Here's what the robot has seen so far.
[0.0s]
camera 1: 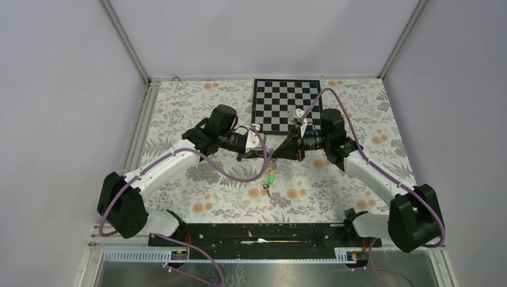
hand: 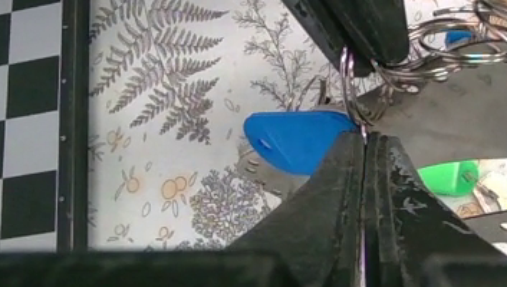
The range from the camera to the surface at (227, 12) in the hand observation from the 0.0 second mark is 0.392 metres.
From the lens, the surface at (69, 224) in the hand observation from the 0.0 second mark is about 0.382 metres away.
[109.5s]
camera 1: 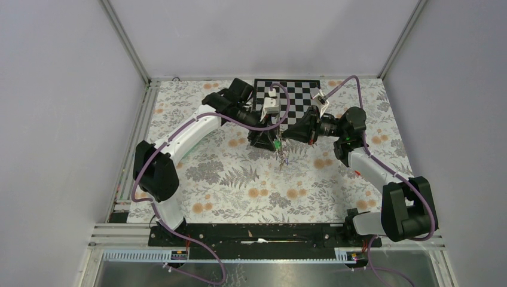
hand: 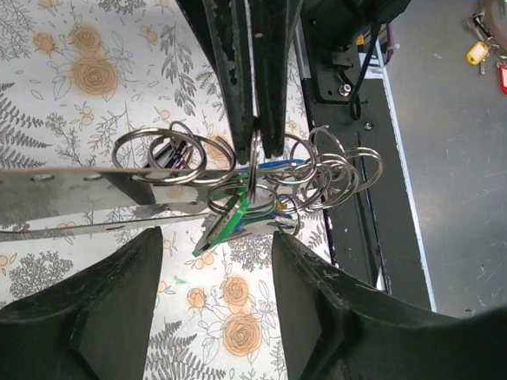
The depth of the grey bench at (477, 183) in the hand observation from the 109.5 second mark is 0.534 metres.
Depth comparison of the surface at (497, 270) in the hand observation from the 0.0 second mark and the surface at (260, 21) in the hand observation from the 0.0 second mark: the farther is the surface at (260, 21) in the hand observation from the 0.0 second mark.
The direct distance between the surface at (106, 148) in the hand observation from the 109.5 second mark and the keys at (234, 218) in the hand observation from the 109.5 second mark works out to 0.265 metres.
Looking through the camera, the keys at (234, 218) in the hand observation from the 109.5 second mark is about 0.122 metres away.
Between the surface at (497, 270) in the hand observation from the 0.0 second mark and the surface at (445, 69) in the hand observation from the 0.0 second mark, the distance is 0.100 metres.
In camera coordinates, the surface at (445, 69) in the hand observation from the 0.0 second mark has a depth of 0.126 metres.
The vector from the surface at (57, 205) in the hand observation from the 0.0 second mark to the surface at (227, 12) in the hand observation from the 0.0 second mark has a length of 0.149 metres.
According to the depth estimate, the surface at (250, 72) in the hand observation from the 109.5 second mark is 0.087 metres from the camera.
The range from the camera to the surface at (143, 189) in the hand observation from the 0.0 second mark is 0.391 metres.
